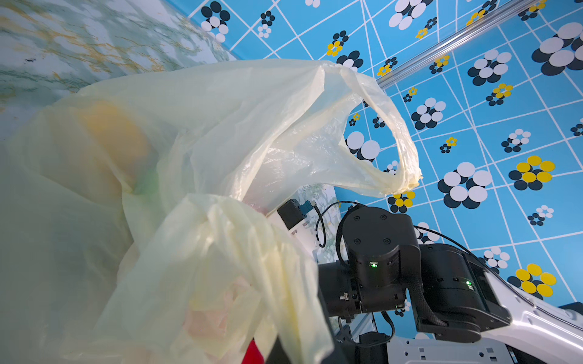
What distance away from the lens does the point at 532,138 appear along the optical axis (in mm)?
594

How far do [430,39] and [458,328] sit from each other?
833 millimetres

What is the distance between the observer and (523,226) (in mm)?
574

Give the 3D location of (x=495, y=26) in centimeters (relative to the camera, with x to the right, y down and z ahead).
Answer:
(64.0, -44.8, 68.2)

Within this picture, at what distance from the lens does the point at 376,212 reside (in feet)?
0.722

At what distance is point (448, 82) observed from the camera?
2.413ft

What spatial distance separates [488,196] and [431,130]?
26.1cm

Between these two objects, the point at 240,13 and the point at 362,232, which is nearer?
the point at 362,232

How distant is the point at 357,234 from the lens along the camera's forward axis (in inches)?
8.08

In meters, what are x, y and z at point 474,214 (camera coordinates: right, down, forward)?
(0.531, 0.136, 0.638)

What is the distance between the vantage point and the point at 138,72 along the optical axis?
0.328 metres

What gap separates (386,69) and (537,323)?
79.3cm

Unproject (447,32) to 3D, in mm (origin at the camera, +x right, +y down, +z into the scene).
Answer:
(498, -443, 711)

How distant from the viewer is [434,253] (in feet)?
0.788

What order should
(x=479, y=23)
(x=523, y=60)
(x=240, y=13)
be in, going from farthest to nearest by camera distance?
(x=479, y=23), (x=523, y=60), (x=240, y=13)

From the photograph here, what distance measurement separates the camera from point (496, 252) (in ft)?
1.957

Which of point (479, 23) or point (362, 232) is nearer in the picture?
point (362, 232)

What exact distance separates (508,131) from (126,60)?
3.141ft

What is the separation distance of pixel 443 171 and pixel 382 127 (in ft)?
0.881

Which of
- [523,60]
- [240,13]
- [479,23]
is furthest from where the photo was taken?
[479,23]

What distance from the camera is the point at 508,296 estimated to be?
0.729 feet

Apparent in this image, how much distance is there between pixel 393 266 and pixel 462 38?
2.859 feet

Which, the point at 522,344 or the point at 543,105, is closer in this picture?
the point at 522,344
